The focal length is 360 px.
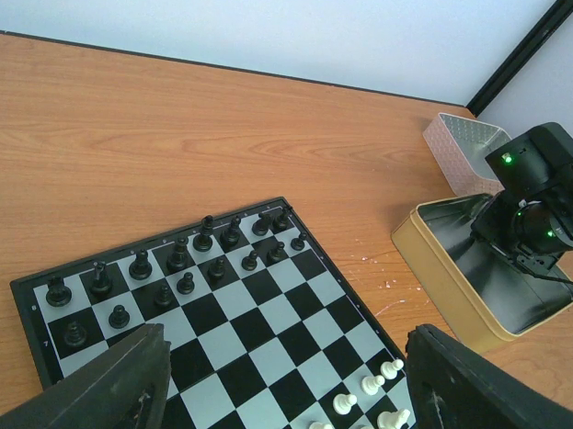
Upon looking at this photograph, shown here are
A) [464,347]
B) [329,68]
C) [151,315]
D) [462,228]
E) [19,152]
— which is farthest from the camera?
[329,68]

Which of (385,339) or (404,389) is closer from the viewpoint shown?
(404,389)

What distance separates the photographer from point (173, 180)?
16.48 inches

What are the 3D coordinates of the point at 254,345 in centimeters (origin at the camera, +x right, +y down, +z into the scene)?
(-2.8, 11.5, 31.2)

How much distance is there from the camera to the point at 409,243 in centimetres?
46.1

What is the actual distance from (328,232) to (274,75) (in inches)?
14.93

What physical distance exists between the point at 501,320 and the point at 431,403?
448 mm

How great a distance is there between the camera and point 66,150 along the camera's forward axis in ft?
1.295

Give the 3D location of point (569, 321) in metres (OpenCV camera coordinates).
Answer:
(0.397, 0.151, 0.500)

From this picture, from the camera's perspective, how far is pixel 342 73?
0.733 m

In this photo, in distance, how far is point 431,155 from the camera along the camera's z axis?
65.9cm

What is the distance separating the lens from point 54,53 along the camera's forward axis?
487 mm

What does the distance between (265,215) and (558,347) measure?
42.1 cm

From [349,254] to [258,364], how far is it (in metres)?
0.188

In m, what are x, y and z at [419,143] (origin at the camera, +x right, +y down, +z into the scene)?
(0.249, -0.132, 0.671)

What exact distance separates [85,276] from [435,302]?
1.261ft

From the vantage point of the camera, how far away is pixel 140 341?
0.079 m

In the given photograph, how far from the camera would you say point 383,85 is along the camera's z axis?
2.586 feet

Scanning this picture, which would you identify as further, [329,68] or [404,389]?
[329,68]

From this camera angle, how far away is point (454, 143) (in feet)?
2.012

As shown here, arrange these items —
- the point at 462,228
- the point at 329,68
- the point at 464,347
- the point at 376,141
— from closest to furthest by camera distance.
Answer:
the point at 464,347 → the point at 462,228 → the point at 376,141 → the point at 329,68

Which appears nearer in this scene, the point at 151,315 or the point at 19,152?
the point at 151,315

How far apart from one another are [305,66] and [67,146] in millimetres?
460
